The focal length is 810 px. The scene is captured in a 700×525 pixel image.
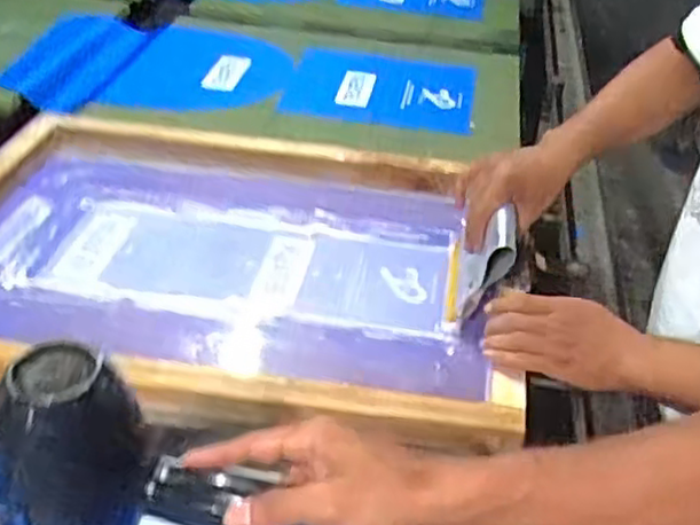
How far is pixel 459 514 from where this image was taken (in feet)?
1.455

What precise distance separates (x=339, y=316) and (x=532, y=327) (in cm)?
22.1

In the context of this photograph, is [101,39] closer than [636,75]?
No

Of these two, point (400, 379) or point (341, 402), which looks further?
point (400, 379)

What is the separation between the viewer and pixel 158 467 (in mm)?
501

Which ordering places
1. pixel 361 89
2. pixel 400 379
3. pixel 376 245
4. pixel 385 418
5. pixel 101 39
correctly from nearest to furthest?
pixel 385 418 → pixel 400 379 → pixel 376 245 → pixel 361 89 → pixel 101 39

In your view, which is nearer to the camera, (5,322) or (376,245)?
(5,322)

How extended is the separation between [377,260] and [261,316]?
0.165 m

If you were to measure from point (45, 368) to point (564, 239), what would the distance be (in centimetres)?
68.9

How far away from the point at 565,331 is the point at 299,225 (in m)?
0.394

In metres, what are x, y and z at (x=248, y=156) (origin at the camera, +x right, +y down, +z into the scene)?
(-0.132, -0.140, 1.086)

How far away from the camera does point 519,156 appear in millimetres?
860

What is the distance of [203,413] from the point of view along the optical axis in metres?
0.757

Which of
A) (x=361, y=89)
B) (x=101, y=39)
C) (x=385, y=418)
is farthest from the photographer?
(x=101, y=39)

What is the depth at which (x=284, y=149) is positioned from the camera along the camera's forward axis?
108.7cm

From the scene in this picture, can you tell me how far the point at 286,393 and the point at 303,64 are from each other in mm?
835

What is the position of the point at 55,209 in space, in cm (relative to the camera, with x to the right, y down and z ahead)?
(-34.3, -6.4, 99.8)

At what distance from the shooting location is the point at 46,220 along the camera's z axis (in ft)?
3.238

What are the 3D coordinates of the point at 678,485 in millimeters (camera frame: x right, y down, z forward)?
(177, 120, 429)

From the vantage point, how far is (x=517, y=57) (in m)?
1.474

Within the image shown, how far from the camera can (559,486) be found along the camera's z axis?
44.6 cm

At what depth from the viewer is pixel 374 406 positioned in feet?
2.409

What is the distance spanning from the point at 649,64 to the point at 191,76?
86.5cm
